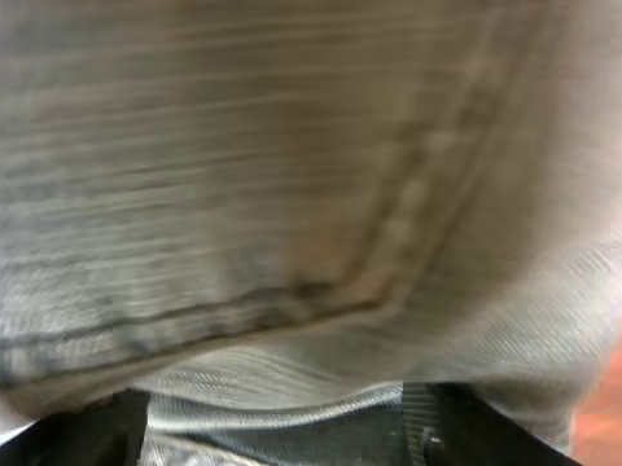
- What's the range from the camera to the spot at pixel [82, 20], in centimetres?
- 6.6 centimetres from the camera.
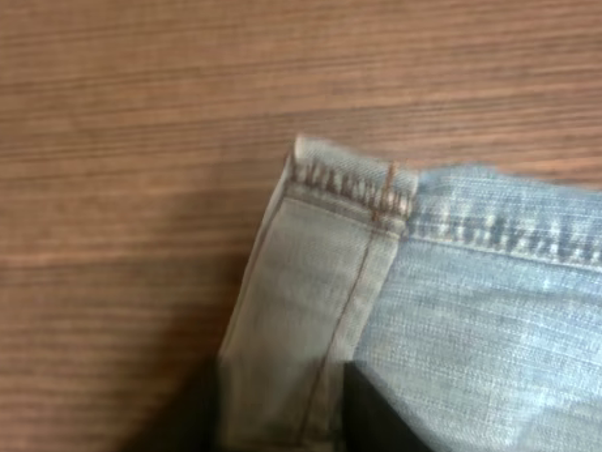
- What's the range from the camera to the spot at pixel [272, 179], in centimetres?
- 12.8 centimetres from the camera.
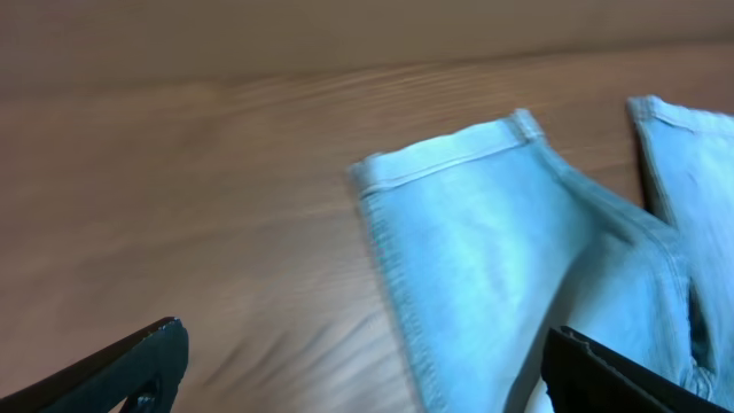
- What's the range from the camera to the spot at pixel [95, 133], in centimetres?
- 32.8 centimetres from the camera.
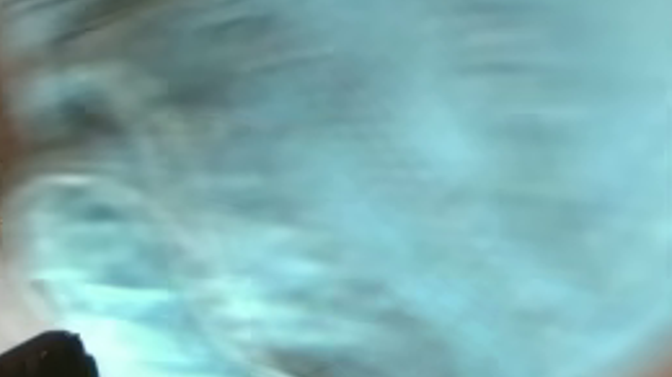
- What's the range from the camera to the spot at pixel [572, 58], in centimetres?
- 28.2 centimetres from the camera.
